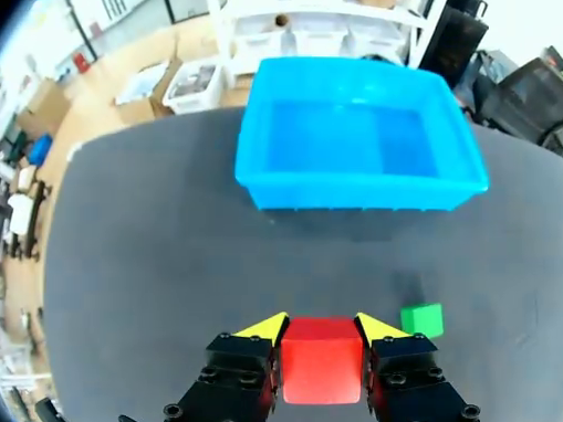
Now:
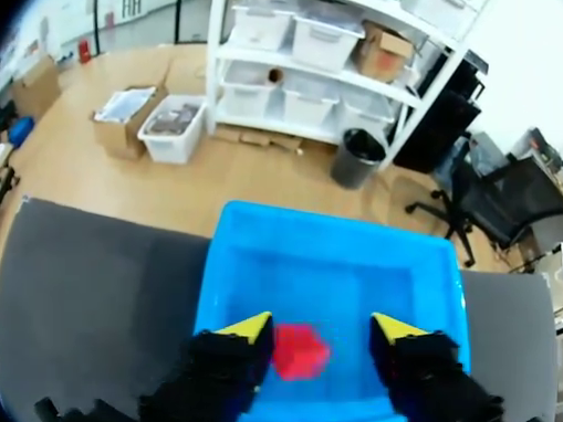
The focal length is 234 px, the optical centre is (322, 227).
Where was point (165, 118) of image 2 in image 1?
[185, 83]
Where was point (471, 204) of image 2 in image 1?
[493, 111]
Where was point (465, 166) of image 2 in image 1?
[481, 77]
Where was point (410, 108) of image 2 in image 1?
[419, 30]
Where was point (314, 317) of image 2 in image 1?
[342, 141]
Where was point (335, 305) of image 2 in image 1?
[358, 133]
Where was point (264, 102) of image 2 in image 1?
[277, 45]
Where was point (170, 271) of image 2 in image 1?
[222, 131]
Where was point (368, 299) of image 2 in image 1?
[386, 131]
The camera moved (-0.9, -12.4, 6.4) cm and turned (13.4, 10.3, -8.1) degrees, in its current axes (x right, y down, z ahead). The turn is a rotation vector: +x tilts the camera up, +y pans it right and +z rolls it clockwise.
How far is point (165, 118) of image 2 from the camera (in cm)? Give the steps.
Same point in image 1: (185, 83)
Lens distortion: too large to triangulate
Estimated depth ≈ 101.1 cm
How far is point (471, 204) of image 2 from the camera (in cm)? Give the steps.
Same point in image 1: (493, 111)
Lens distortion: too large to triangulate
Estimated depth ≈ 94.5 cm
